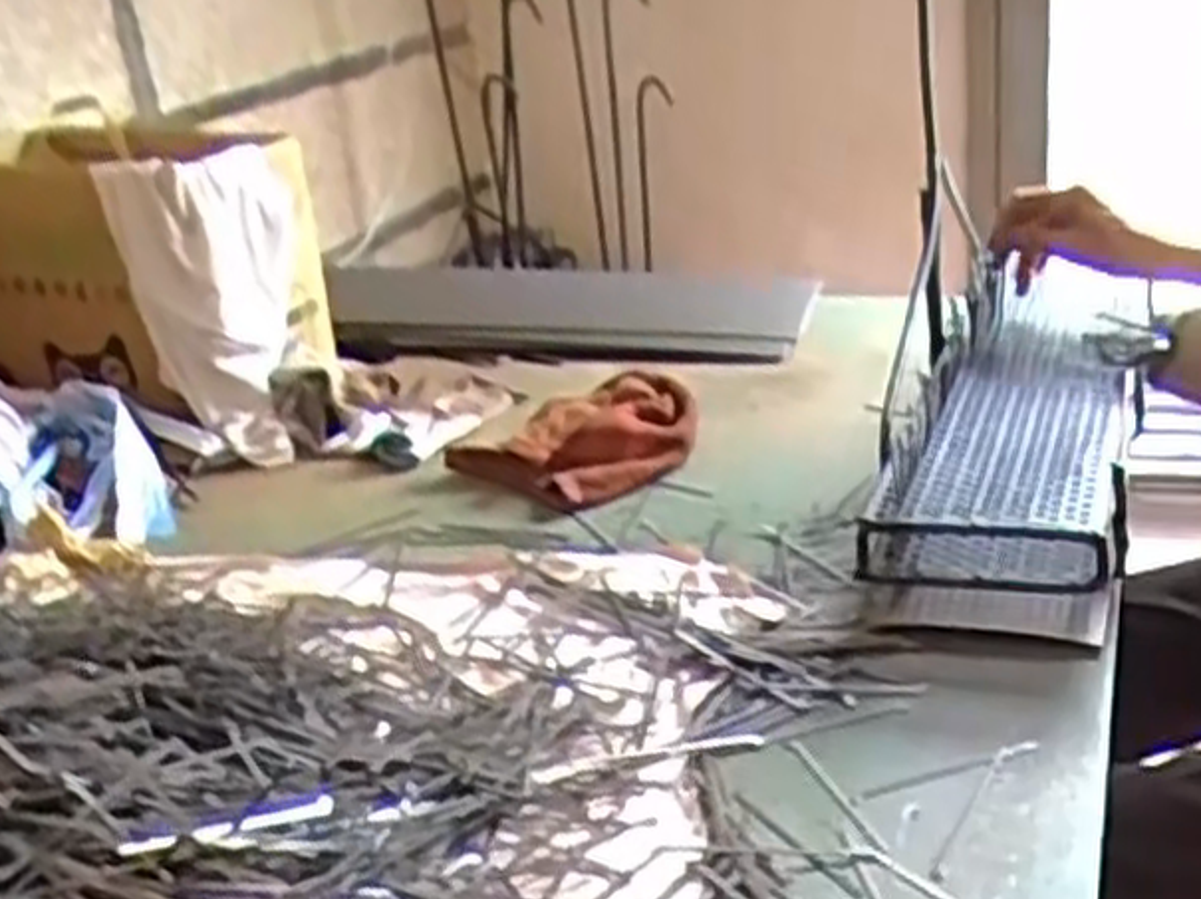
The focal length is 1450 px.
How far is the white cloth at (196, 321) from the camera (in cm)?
123.1
